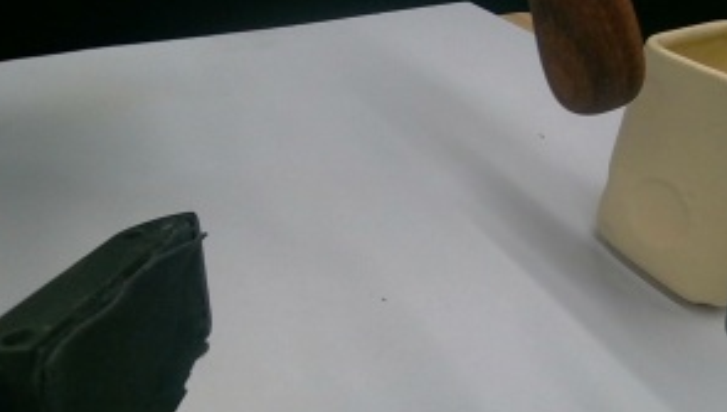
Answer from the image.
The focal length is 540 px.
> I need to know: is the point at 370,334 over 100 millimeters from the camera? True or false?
true
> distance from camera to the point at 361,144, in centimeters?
approx. 36.6 centimeters
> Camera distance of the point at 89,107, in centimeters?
approx. 40.6 centimeters
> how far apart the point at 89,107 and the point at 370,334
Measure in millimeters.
approx. 292 millimeters
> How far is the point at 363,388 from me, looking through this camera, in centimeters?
approx. 21.4 centimeters
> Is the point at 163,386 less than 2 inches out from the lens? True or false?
false
